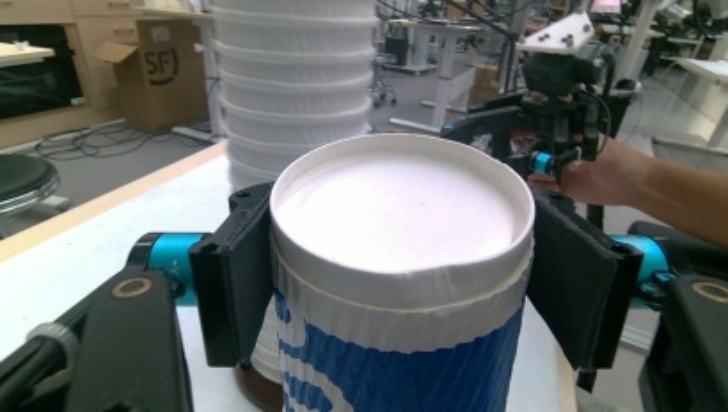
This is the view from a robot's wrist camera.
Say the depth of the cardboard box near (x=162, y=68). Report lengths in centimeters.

About 230 centimeters.

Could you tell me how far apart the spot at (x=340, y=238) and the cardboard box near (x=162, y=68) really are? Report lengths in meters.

About 2.67 meters.

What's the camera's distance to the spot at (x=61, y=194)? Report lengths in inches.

About 67 inches.

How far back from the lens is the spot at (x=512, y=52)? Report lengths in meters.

About 1.63 meters.

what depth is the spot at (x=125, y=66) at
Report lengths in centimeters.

About 227 centimeters.

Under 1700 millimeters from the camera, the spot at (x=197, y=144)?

No.

